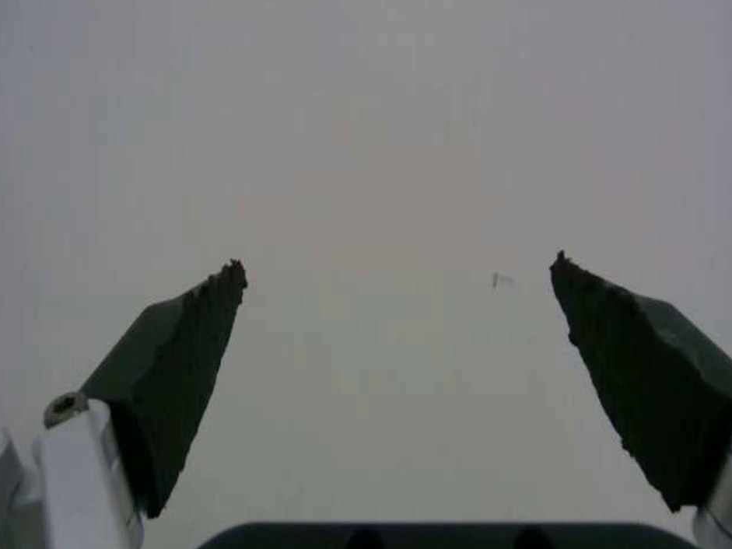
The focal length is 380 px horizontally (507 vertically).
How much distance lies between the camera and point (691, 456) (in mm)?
75

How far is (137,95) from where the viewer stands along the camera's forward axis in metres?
0.292

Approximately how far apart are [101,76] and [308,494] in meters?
0.294

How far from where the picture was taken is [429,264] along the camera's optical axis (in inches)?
10.99

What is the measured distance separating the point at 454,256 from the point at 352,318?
8.4cm

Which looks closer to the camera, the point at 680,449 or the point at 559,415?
the point at 680,449

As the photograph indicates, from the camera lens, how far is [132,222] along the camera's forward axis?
297mm

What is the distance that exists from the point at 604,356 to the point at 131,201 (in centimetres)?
32.3

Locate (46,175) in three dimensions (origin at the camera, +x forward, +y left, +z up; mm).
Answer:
(299, 254, 59)

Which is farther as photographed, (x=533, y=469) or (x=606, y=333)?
(x=533, y=469)

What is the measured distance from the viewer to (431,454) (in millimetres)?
286

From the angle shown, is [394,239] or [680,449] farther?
[394,239]

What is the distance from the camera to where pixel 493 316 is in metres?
0.277

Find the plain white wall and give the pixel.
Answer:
(369, 113)

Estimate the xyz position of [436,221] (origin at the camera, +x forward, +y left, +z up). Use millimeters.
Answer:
(277, -52, 29)

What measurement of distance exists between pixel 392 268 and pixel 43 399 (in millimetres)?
296

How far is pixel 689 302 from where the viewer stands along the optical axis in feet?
0.874

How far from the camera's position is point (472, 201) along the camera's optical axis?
0.901 ft
